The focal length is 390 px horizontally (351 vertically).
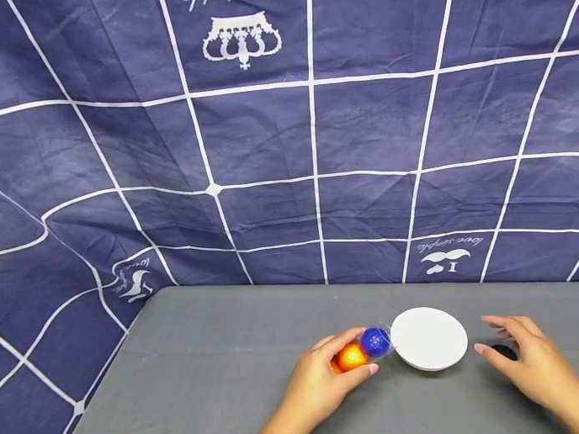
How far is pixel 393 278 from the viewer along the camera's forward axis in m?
0.733

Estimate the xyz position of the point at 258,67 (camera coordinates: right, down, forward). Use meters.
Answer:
(-0.036, -0.196, 0.466)

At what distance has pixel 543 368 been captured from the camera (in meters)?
0.422

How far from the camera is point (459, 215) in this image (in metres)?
0.614

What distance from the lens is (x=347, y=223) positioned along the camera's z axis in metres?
0.644

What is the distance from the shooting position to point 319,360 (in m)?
0.480

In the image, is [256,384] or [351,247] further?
[351,247]

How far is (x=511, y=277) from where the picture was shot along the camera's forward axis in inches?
28.08

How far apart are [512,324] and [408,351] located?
0.502 ft

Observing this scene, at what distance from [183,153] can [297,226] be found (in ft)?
0.748

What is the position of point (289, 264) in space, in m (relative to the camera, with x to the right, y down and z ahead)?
(0.001, 0.099, 0.730)

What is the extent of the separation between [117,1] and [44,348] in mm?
490

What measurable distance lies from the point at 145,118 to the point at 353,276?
0.469m

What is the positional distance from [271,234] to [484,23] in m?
0.447

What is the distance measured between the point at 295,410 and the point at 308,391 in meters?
0.026

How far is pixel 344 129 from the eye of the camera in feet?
1.706

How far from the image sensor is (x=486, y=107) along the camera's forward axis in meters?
0.491

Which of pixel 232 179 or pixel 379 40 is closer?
pixel 379 40

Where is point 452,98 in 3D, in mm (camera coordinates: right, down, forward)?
(207, -167, 474)

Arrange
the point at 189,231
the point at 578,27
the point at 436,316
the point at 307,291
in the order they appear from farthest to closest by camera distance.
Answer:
the point at 307,291 > the point at 189,231 > the point at 436,316 > the point at 578,27

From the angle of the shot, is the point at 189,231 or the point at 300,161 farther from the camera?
the point at 189,231

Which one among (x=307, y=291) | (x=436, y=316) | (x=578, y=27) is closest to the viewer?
(x=578, y=27)

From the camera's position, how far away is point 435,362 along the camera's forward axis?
0.540 metres
